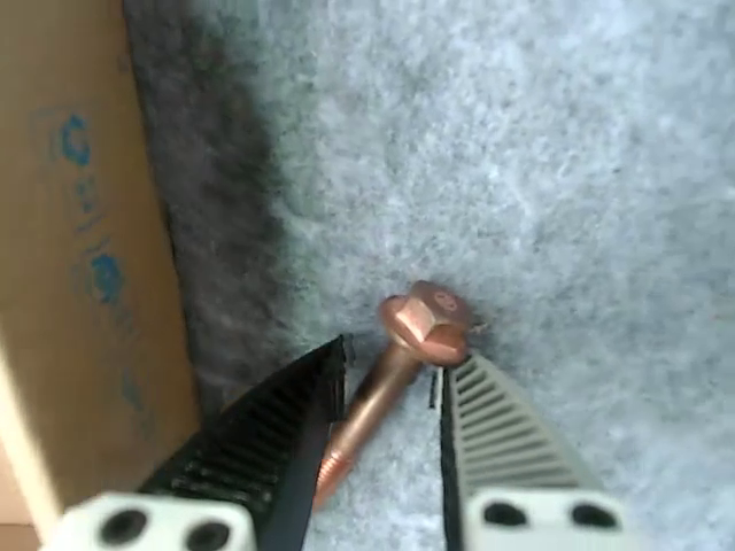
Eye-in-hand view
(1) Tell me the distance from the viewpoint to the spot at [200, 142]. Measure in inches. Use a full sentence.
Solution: In this image, the depth of the spot at [200, 142] is roughly 4.4 inches.
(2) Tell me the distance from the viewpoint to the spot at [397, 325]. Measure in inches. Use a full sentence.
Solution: In this image, the depth of the spot at [397, 325] is roughly 4.5 inches.
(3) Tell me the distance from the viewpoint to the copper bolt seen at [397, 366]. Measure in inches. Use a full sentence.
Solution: In this image, the depth of the copper bolt seen at [397, 366] is roughly 4.8 inches.
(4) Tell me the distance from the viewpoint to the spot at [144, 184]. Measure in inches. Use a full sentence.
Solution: In this image, the depth of the spot at [144, 184] is roughly 4.5 inches.
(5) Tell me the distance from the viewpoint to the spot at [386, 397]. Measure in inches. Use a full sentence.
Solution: In this image, the depth of the spot at [386, 397] is roughly 5.0 inches.
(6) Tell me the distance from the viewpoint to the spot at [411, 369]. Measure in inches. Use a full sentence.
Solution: In this image, the depth of the spot at [411, 369] is roughly 4.9 inches.
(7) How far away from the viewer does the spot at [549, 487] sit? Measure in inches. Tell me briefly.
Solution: The camera depth at the spot at [549, 487] is 3.1 inches.
